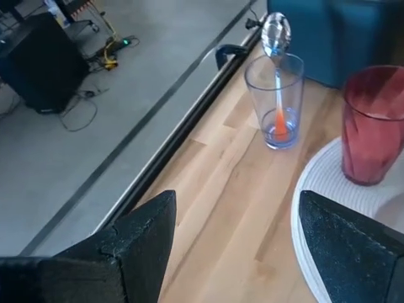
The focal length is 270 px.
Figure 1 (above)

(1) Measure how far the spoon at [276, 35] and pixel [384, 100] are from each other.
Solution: 0.177 metres
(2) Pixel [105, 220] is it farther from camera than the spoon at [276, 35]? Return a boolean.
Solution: True
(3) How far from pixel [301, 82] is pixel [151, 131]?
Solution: 1.553 metres
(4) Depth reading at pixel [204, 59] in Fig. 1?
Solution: 2.176 metres
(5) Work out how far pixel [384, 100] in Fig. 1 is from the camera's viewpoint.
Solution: 0.335 metres
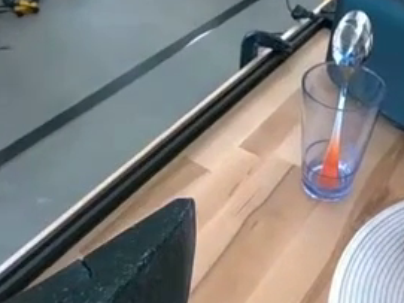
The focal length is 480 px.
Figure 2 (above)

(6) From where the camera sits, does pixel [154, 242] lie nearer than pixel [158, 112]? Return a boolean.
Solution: True
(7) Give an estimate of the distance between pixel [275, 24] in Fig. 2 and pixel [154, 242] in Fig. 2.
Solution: 2.455 metres
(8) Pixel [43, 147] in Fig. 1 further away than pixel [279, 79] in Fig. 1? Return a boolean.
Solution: True
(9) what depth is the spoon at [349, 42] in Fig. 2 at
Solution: 0.502 metres
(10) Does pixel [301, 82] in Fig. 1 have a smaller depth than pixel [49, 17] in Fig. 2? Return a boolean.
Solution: True
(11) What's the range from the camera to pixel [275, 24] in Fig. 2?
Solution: 2.416 metres
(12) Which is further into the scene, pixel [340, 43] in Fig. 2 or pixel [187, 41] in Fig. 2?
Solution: Pixel [187, 41] in Fig. 2
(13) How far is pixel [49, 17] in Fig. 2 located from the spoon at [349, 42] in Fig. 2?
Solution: 2.295 metres
